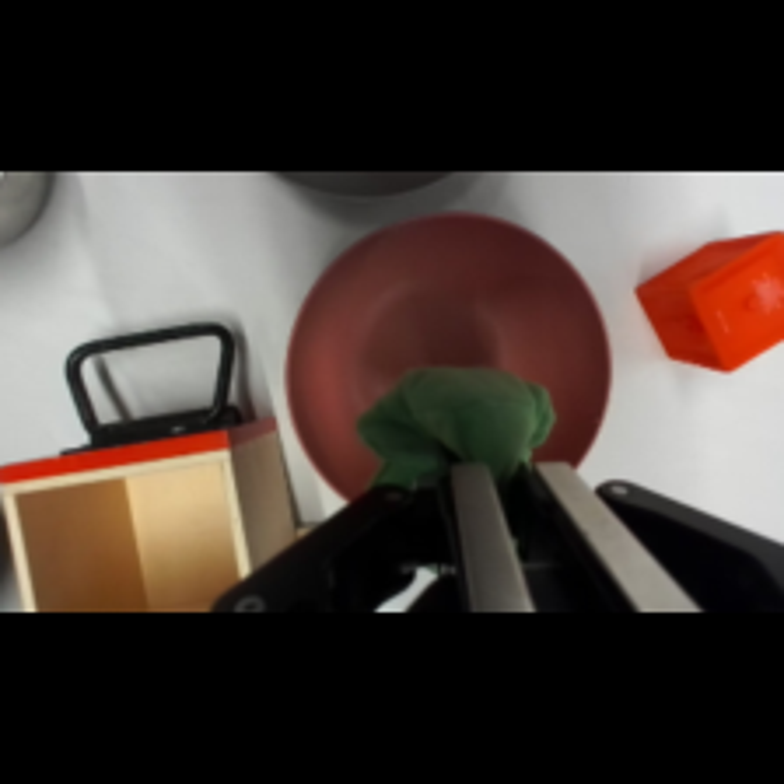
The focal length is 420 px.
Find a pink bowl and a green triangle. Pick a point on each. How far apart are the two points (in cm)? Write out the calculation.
Pink bowl: pixel (526, 288), depth ≈ 24.6 cm
Green triangle: pixel (460, 425), depth ≈ 13.0 cm
Difference across the image ≈ 9.2 cm
Depth difference = 24.6 - 13.0 = 11.6 cm
Straight-line distance = sqrt(difference across the image^2 + depth difference^2) = sqrt(9.2^2 + 11.6^2) = 14.8 cm
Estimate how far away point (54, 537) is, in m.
0.229
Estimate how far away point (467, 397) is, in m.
0.135
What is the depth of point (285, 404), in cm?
29.0
